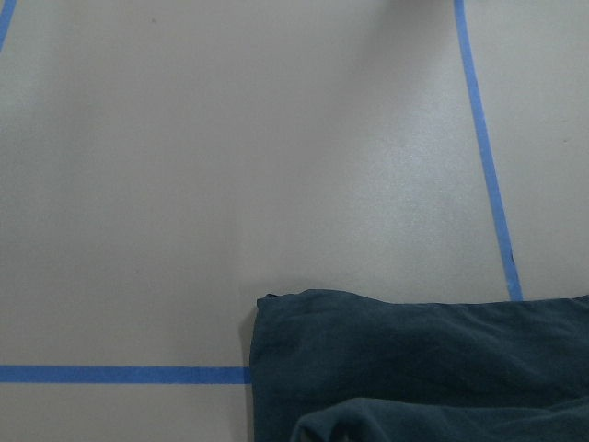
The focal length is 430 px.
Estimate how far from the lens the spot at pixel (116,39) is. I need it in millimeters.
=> The spot at pixel (116,39) sits about 353 millimeters away.
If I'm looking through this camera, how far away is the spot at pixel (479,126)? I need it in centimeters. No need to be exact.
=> It's about 36 centimeters away.
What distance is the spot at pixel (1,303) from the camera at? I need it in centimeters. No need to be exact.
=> 27 centimeters, roughly.
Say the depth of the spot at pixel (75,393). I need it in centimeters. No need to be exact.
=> 26 centimeters from the camera.
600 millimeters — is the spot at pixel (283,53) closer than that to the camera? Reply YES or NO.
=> YES.
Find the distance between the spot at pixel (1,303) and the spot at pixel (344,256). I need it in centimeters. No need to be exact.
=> The distance is about 23 centimeters.
